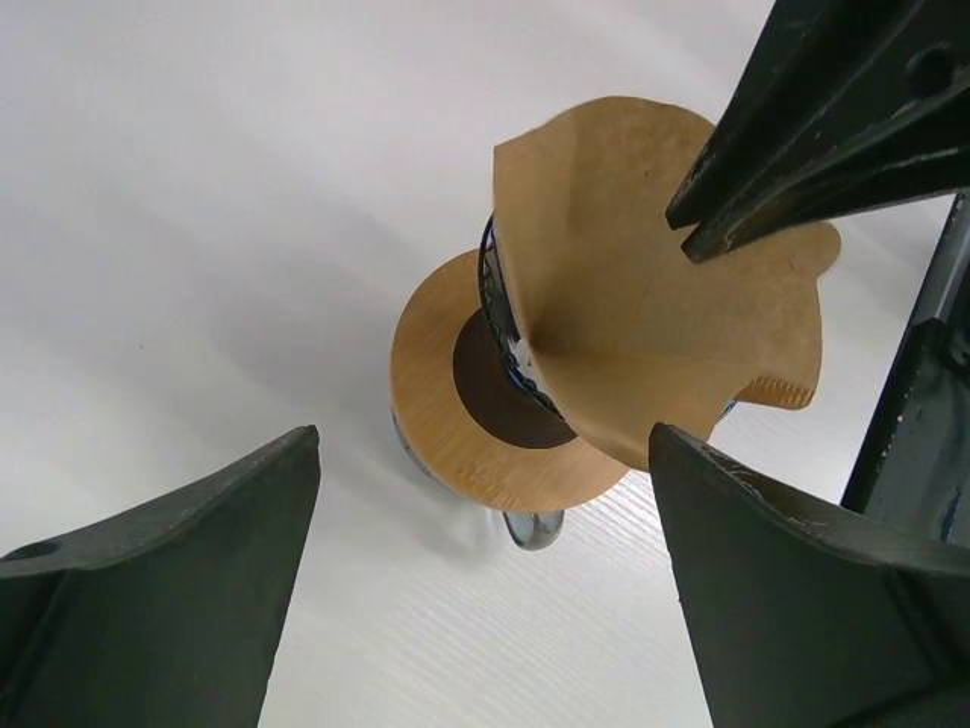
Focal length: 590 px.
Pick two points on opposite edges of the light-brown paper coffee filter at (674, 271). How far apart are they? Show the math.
Actual size: about 9.5 cm
Opposite edges: (608, 99), (726, 403)
Size in pixels = sqrt((726 - 608)^2 + (403 - 99)^2) = 326 px
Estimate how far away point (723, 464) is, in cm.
11.3
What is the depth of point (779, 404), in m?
0.173
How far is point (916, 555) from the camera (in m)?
0.069
